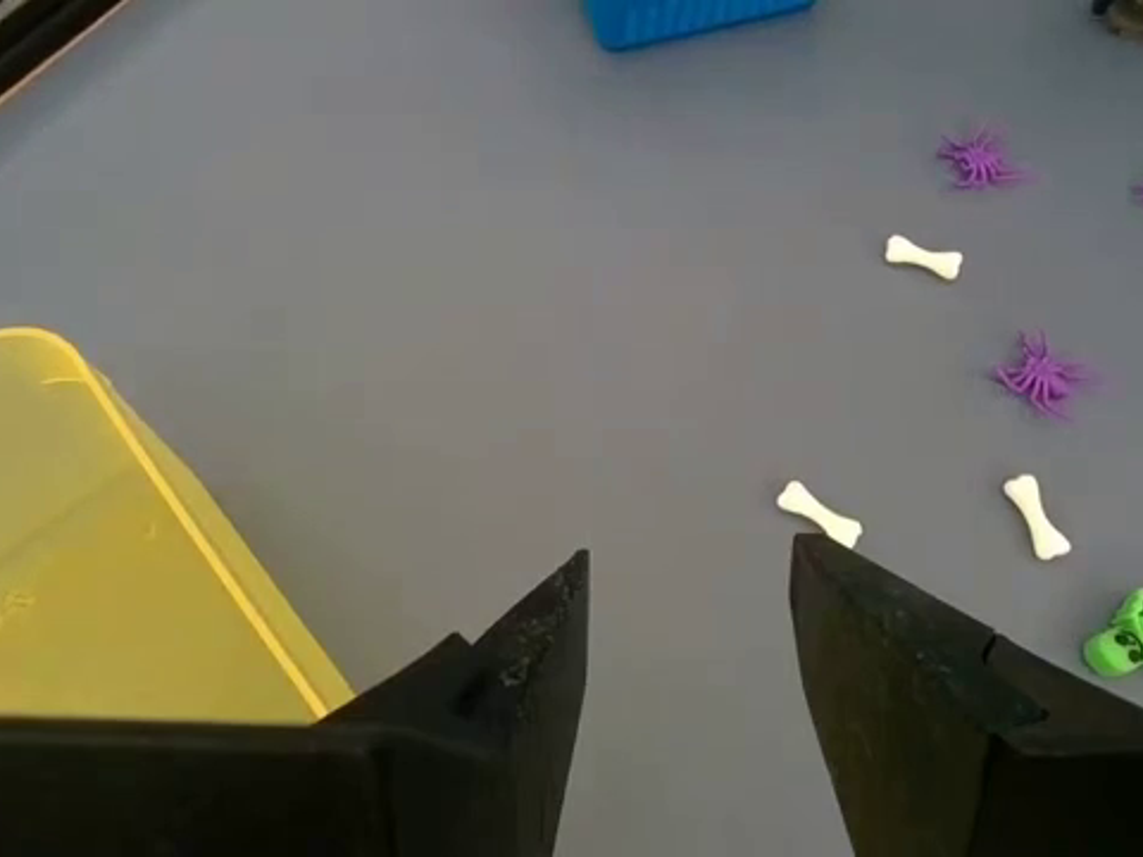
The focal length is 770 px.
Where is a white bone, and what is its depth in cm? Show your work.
Location: (1051, 546)
Edges: (1016, 476), (1055, 555)
Size in pixels = sqrt((1055 - 1016)^2 + (555 - 476)^2) = 88 px
Physical size: about 2.5 cm
Distance from the camera = focal length * physical size / size in pixels = 770 * 2.5 / 88 = 21.9 cm
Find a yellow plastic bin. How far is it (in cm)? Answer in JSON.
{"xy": [55, 591], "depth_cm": 21.5}
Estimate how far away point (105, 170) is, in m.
0.271
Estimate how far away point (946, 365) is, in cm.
24.7
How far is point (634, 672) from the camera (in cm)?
21.1
